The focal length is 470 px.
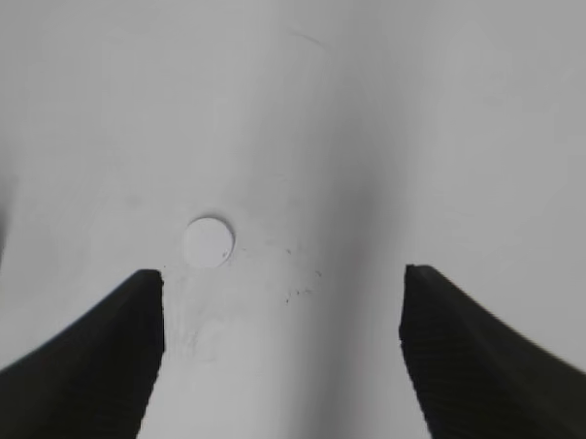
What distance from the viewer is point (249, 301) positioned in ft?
1.21

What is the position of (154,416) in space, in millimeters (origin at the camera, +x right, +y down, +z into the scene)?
(-103, 147, 362)

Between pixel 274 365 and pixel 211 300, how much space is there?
0.227ft

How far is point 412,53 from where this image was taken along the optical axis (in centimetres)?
38.2

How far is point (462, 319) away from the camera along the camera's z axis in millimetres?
92

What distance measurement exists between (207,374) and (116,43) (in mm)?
265

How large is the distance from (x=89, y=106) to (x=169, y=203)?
0.10 metres

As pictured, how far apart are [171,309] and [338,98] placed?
21.0cm

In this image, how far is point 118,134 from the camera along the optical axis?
36.7 cm

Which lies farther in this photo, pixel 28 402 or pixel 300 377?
pixel 300 377

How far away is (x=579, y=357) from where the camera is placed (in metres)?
0.38

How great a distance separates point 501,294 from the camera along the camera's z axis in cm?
37.9

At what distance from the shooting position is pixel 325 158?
376mm

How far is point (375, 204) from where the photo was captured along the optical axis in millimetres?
377

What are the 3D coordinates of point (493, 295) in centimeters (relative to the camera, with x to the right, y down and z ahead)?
(15.7, 5.9, 37.9)

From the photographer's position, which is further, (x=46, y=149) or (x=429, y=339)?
(x=46, y=149)

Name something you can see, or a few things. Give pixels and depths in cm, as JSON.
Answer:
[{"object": "cap", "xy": [209, 240], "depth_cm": 36.7}]
